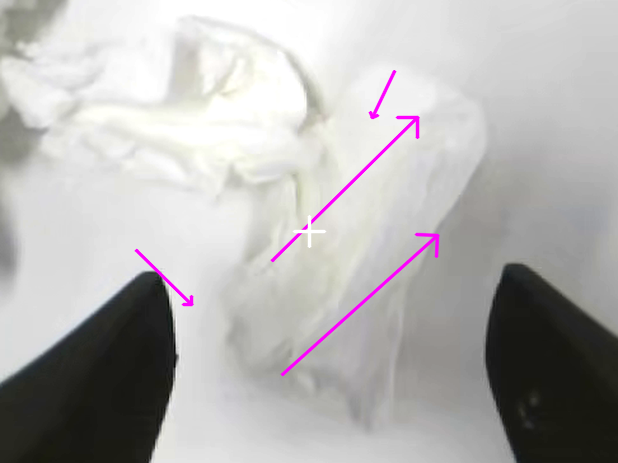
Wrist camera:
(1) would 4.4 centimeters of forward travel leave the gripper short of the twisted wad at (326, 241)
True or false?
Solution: false
